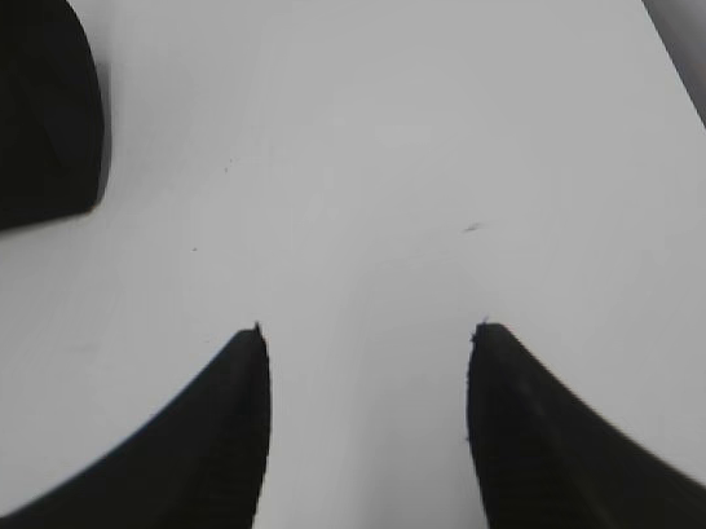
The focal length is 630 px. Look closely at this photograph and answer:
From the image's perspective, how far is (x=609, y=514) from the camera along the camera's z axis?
65 mm

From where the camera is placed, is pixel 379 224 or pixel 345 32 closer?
pixel 379 224

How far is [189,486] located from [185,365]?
0.29 meters

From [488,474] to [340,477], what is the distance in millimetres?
218

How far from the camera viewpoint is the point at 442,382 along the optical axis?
1.093 ft

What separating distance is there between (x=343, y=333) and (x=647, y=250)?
18.2cm

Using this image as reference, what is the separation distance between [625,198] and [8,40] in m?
0.35

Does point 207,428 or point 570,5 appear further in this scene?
point 570,5

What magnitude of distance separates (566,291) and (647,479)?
0.969 ft

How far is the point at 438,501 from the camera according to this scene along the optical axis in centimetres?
30.4

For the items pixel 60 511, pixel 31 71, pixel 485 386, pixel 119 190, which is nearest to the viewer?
pixel 60 511

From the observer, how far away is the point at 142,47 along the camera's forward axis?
48.2 centimetres

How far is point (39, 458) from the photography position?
0.33 metres

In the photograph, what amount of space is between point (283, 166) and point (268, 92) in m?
0.07

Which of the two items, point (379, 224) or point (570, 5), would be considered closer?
point (379, 224)

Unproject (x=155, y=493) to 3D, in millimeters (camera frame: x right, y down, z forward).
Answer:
(-21, 25, 70)

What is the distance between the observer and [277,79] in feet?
1.50

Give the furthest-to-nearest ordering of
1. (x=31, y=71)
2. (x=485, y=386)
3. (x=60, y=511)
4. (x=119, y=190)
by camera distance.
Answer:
(x=119, y=190) → (x=31, y=71) → (x=485, y=386) → (x=60, y=511)

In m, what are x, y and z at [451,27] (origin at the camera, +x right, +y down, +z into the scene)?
(0.075, -0.179, 0.474)

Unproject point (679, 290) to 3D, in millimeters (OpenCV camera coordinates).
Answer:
(182, 14, 349)

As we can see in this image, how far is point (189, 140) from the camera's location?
432mm

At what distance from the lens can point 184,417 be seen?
0.286 feet

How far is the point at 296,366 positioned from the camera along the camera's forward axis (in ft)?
1.13
